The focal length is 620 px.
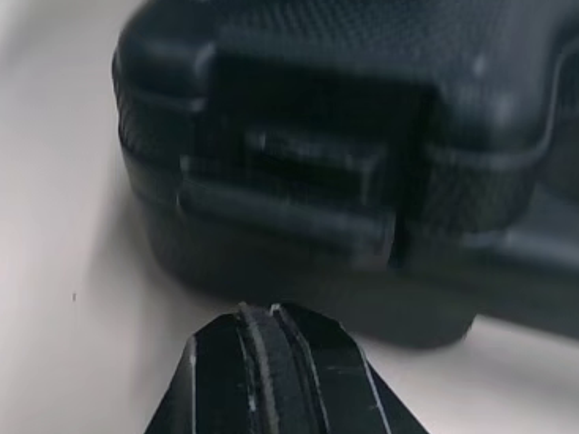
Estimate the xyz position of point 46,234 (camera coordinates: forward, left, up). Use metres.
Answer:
(0.144, 0.058, -0.004)

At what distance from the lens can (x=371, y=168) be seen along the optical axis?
88mm

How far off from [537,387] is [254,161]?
0.199ft

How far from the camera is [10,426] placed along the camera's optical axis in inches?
4.25

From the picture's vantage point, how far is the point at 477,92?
81mm

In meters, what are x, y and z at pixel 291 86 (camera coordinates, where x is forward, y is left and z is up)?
(0.088, 0.000, 0.018)

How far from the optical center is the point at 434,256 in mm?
90

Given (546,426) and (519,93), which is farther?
(546,426)

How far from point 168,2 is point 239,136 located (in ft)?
0.08

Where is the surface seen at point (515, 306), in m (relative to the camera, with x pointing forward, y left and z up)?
(0.091, -0.032, -0.013)

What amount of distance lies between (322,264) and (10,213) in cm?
9.2

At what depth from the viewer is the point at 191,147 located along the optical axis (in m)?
0.10

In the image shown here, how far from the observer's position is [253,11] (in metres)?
0.10

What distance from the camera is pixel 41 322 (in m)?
0.12

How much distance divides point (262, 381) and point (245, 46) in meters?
0.05

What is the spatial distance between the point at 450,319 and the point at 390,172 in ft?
0.10

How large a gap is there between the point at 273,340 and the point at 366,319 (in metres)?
0.04

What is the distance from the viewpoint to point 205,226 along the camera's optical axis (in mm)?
103

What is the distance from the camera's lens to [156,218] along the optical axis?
0.11m
